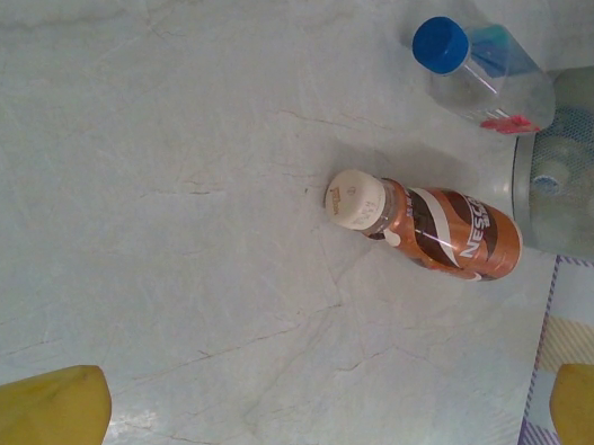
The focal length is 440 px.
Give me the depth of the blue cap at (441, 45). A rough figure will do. Looking through the camera, the blue cap at (441, 45) is about 10in away.
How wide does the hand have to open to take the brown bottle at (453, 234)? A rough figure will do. The breadth of the brown bottle at (453, 234) is about 2in.
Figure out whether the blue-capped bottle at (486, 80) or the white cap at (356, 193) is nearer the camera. For the white cap at (356, 193) versus the blue-capped bottle at (486, 80), closer to the camera is the white cap.
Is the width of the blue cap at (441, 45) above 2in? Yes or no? no
